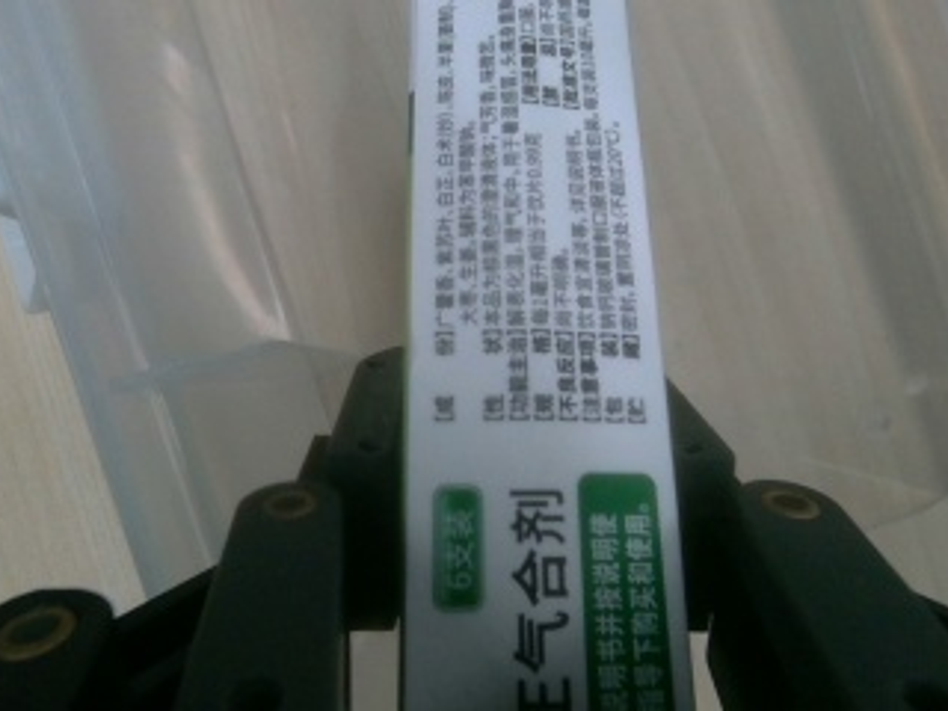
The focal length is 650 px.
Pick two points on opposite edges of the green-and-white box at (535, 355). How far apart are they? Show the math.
True size ≈ 3.0 cm
Edge pixels: (410, 355), (659, 355)
Size in the image = 659 - 410 = 249 px
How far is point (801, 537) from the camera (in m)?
0.067
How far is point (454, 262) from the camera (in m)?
0.077
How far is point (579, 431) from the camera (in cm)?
7.3
